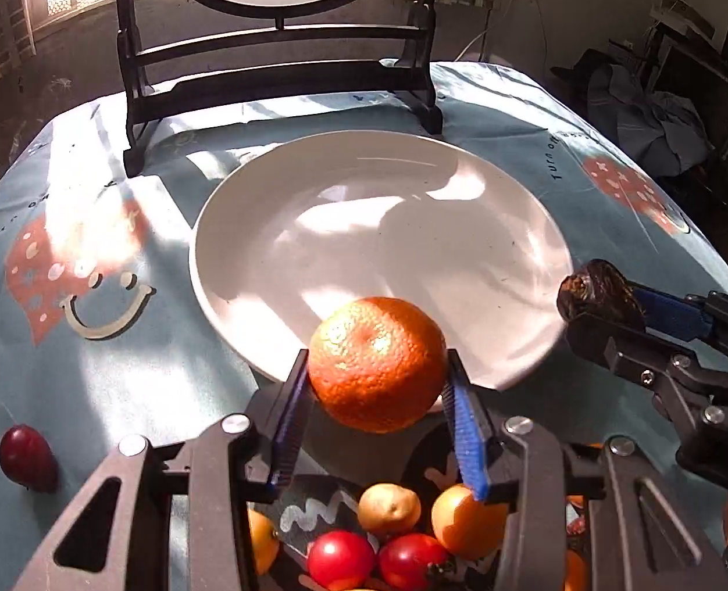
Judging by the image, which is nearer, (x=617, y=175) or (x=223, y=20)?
(x=617, y=175)

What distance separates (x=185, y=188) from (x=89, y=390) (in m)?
0.188

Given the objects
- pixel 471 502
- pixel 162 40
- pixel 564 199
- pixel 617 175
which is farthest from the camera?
pixel 162 40

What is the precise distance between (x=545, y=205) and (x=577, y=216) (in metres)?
0.035

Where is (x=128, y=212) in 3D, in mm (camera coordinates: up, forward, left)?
(67, 255, 205)

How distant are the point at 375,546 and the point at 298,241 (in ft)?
0.661

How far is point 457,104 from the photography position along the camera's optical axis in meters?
0.435

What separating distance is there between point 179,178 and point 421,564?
1.089 feet

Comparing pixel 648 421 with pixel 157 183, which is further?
pixel 157 183

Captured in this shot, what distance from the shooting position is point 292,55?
806 mm

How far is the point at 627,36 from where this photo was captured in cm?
84.8

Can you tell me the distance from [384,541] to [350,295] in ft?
0.479

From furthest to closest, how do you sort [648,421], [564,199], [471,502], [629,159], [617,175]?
[629,159] → [617,175] → [564,199] → [648,421] → [471,502]

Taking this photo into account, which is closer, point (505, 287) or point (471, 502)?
point (471, 502)

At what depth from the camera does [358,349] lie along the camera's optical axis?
0.340 feet

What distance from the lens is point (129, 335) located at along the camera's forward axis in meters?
0.197

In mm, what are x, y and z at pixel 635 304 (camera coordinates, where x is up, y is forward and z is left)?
(-7, 119, -113)

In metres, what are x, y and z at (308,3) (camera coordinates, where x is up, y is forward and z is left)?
(0.304, 0.281, 0.063)

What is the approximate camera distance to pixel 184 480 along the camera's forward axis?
69 millimetres

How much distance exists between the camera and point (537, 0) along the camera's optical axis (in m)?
0.790

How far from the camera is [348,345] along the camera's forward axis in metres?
0.105

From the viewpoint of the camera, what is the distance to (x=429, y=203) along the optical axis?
0.953 feet

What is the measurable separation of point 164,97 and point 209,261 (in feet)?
0.860
